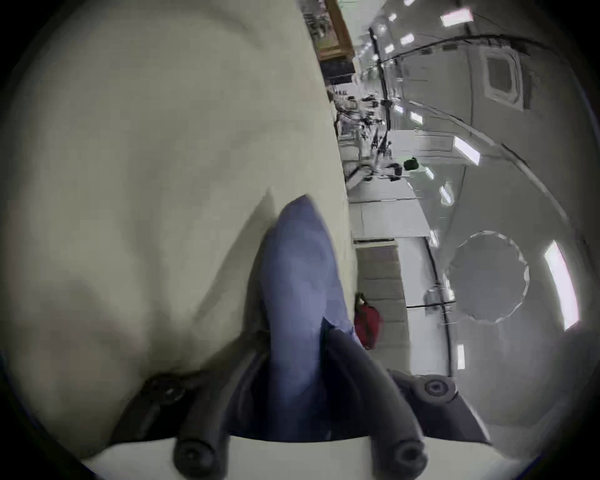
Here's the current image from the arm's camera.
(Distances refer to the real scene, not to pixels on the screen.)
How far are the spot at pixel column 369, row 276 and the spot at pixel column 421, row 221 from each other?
~2.32 meters.
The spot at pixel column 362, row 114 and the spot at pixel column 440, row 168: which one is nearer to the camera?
The spot at pixel column 362, row 114.
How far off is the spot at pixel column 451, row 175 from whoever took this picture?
~5.21 meters.
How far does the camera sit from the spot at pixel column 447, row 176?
~5.44 meters.
